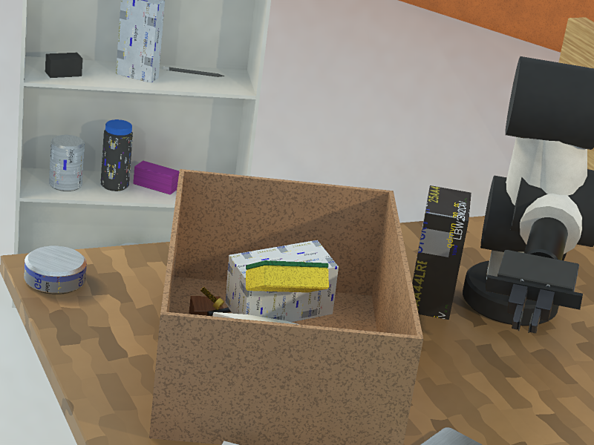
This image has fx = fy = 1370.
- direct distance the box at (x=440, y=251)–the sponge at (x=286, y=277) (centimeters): 33
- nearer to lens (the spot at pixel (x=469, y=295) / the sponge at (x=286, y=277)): sponge at (x=286, y=277)
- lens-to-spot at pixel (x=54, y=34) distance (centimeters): 302
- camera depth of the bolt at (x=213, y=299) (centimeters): 180
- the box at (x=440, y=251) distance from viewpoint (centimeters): 191
